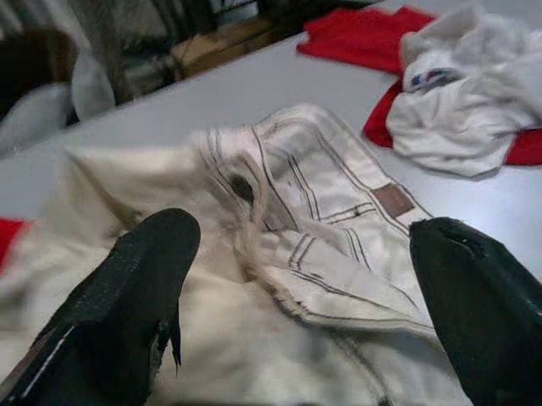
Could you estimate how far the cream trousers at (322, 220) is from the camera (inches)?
12.2 inches
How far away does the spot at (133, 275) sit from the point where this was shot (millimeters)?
65 millimeters
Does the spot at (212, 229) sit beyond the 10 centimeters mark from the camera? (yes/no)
Yes
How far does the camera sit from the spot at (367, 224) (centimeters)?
29.6 centimeters
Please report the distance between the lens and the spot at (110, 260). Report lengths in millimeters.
68 millimeters
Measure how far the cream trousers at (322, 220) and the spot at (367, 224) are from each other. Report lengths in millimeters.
40 millimeters
